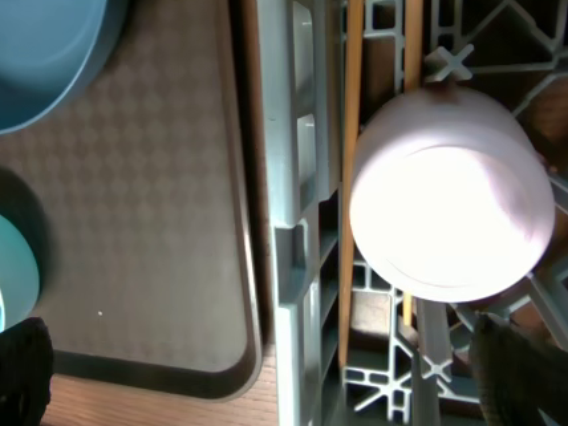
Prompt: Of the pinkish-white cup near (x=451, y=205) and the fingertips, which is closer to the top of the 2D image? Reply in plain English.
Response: The pinkish-white cup near (x=451, y=205) is nearer the top of the 2D image than the fingertips.

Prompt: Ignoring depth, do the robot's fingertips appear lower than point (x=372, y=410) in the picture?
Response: No.

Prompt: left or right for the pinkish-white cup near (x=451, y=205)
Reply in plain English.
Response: With the gripper as reference, the pinkish-white cup near (x=451, y=205) sits to the right.

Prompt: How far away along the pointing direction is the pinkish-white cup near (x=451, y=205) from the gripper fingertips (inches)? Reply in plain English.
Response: The remaining forward travel before the fingers are even with the pinkish-white cup near (x=451, y=205) is 1.6 inches.

